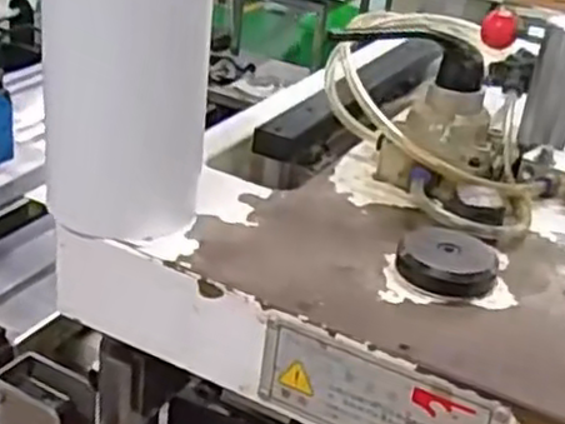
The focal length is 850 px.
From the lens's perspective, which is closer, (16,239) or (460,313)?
(460,313)

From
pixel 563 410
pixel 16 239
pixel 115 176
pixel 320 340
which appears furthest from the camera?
pixel 16 239

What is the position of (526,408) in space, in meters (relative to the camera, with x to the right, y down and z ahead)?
(0.117, 0.095, 0.412)

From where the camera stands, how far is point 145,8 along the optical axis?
1.523 ft

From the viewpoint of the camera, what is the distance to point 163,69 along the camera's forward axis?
478mm

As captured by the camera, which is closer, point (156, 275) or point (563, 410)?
point (563, 410)

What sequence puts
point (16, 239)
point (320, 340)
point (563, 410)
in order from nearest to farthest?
1. point (563, 410)
2. point (320, 340)
3. point (16, 239)

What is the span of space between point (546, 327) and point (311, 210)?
0.16 meters

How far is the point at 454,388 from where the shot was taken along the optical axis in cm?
42.6

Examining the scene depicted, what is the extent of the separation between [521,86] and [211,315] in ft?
1.23

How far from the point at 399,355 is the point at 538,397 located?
0.07 m

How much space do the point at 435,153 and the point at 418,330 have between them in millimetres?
190

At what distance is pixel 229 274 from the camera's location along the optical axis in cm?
48.3

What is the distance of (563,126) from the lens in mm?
701

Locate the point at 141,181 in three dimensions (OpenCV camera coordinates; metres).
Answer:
(-0.084, -0.018, 0.503)

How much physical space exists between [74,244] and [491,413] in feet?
0.87

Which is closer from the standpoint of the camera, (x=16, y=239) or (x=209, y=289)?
(x=209, y=289)

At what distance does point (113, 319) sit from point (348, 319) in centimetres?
16.0

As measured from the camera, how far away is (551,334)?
1.536 feet

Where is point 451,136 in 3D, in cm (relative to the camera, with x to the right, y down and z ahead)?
(11.8, -5.2, 60.4)

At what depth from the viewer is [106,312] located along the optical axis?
52.8 centimetres

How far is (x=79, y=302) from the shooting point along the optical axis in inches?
21.28

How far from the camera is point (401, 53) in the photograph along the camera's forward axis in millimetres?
852
